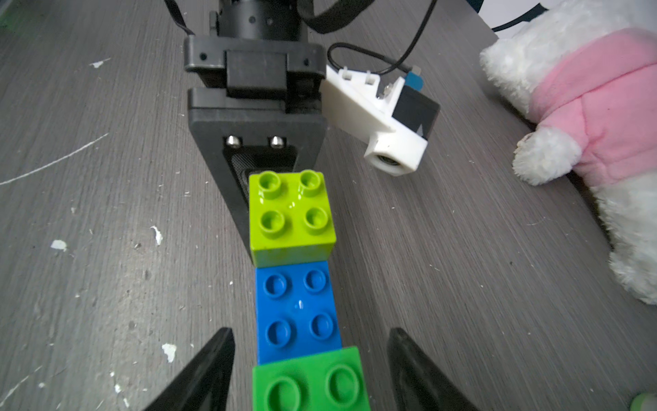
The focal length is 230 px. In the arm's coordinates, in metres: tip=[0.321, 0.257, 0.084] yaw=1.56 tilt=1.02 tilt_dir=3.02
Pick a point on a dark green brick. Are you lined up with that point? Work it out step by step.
Dark green brick: pixel (309, 384)
Going straight down, the gripper lands at: (319, 338)
Error right in the picture ≈ -0.008 m
Error up in the picture ≈ -0.012 m
Picture right, in the arm's axes = (cos(yaw), sin(yaw)) = (cos(1.56), sin(1.56)) = (0.011, 1.000)
Picture up, in the arm's axes = (-sin(yaw), cos(yaw)) = (-1.000, 0.011)
Move = error right × picture right + error up × picture up = -0.008 × (0.011, 1.000) + (-0.012) × (-1.000, 0.011) = (0.012, -0.008) m
Goal = tip + move = (0.321, 0.257) + (0.012, -0.008) = (0.333, 0.249) m
Distance to move = √(0.012² + (-0.008)²) = 0.014 m
Lined up (within 0.02 m)? 0.014 < 0.02, so yes
